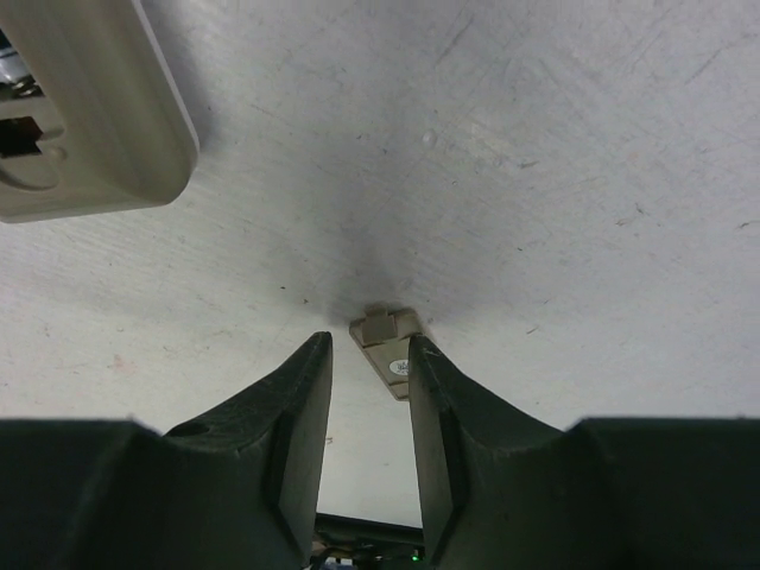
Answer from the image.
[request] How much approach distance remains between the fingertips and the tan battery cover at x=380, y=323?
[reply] 0.7 cm
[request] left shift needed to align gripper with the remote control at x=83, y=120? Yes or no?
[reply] Yes
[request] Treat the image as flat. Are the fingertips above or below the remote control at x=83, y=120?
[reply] Below
